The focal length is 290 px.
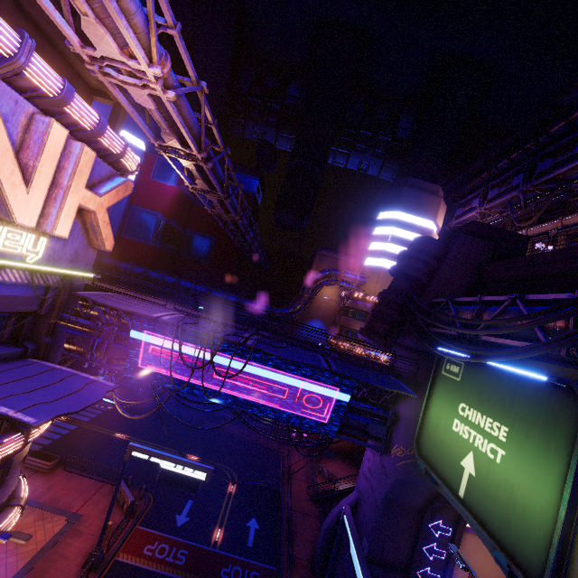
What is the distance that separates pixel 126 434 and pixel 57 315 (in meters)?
24.0

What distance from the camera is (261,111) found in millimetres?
66188

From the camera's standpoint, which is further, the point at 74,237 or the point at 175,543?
the point at 175,543

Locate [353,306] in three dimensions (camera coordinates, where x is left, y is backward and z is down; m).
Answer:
(-9.61, -43.00, 2.62)

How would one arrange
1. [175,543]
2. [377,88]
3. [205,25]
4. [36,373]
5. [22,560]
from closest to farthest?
1. [36,373]
2. [22,560]
3. [175,543]
4. [205,25]
5. [377,88]

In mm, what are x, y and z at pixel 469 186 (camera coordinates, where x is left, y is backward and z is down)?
(-29516, -47344, -16792)

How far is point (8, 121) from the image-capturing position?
816 centimetres

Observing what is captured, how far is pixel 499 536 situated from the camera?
903 cm

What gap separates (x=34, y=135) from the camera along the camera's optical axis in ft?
28.4

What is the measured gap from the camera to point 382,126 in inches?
2596

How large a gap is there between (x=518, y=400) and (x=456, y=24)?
6707cm

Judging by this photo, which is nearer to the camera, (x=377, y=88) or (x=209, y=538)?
(x=209, y=538)

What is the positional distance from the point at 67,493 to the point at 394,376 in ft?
82.6

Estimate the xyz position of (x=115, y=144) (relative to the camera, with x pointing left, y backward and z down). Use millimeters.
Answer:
(7642, -12703, -6371)

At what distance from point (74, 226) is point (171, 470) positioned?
48.4 feet

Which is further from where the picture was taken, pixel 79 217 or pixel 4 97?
pixel 79 217

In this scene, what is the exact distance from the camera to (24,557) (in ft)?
54.0

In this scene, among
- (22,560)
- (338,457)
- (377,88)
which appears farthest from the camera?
(377,88)

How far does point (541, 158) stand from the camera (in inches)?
1353

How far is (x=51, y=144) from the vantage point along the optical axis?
8883mm

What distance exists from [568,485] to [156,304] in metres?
18.9

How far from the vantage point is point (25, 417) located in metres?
8.38

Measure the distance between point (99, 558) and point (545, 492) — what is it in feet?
75.1
